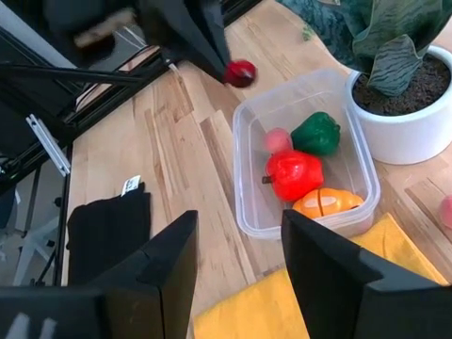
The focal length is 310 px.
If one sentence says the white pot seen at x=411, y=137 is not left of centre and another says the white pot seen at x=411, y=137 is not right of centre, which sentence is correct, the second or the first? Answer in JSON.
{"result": "the first"}
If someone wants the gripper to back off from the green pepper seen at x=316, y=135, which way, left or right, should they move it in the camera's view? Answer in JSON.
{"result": "left"}
